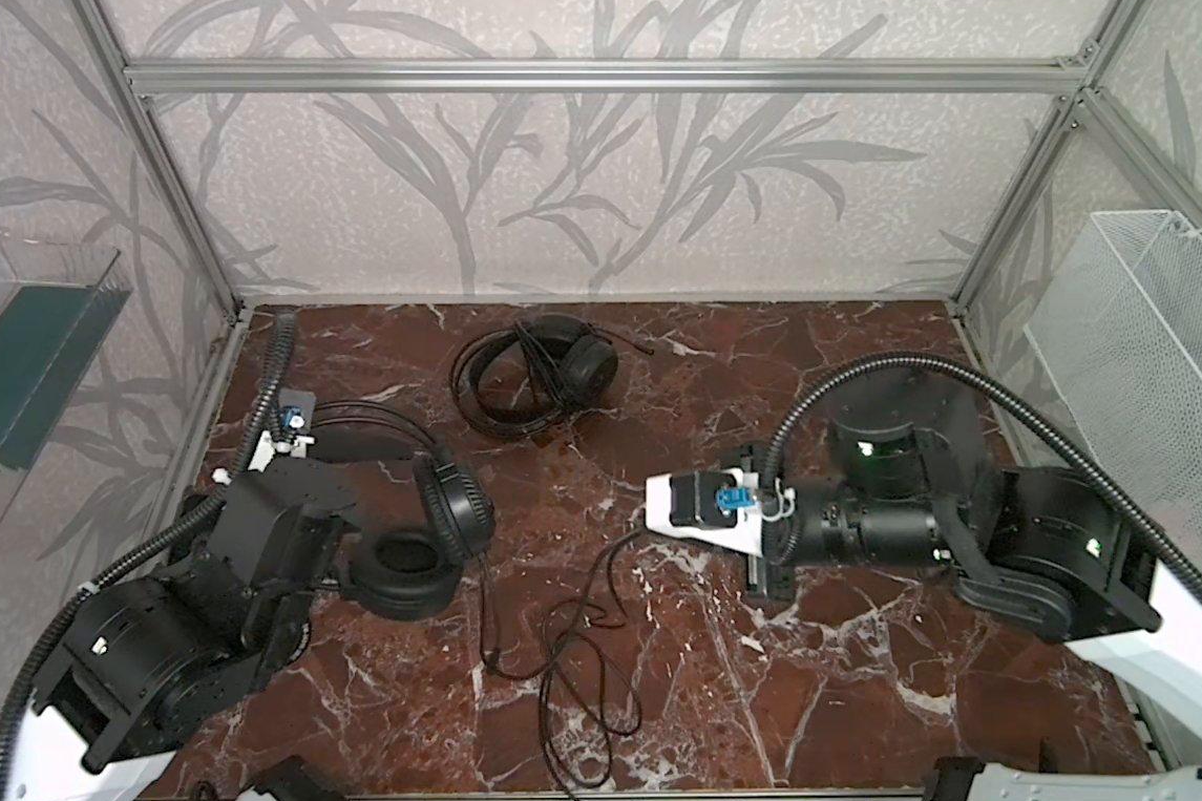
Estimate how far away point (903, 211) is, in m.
1.161
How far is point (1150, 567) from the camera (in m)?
0.394
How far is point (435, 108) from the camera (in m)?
1.026
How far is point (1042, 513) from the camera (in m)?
0.402
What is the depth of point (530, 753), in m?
0.816
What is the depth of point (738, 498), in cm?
41.6
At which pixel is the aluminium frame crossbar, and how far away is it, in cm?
(989, 78), 95.8 cm
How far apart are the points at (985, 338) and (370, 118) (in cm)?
100.2
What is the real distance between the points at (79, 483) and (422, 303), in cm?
53.3
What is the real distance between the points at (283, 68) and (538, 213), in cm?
39.2
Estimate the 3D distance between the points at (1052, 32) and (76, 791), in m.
1.186
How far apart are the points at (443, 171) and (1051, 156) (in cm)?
83.0
